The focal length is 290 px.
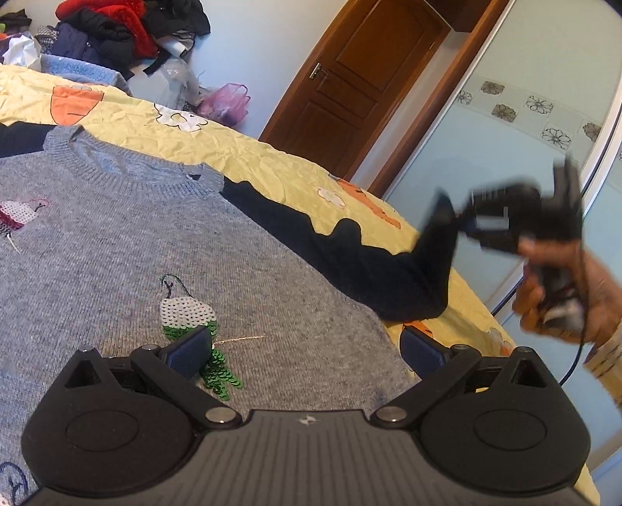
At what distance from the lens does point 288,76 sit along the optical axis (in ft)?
6.18

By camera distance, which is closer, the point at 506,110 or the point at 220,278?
the point at 220,278

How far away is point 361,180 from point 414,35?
1454mm

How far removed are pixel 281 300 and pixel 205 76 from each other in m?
2.14

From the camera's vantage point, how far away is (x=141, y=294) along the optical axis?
5.54 inches

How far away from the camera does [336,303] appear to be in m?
0.23

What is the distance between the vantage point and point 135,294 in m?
0.14

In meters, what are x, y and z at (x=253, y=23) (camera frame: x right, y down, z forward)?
(-0.375, -1.683, 1.546)

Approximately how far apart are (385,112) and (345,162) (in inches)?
23.27

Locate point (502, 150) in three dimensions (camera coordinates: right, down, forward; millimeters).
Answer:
(743, -414, 857)

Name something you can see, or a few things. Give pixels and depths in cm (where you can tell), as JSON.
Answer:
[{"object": "pink bag", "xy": [229, 101], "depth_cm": 160.9}, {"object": "brown wooden door", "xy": [369, 78], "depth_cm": 200.3}, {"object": "grey knit sweater", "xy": [116, 249], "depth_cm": 15.3}, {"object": "yellow bedspread", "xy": [271, 164], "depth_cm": 45.8}, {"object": "sleeve", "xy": [388, 272]}]

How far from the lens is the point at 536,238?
0.752ft

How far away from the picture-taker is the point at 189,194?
251mm

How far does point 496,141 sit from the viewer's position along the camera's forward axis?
0.88 m

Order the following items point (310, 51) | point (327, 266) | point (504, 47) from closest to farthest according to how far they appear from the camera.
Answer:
1. point (327, 266)
2. point (504, 47)
3. point (310, 51)

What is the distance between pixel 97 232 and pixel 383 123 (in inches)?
101.27

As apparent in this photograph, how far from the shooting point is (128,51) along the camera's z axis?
0.94 metres

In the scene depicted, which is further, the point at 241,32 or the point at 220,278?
the point at 241,32
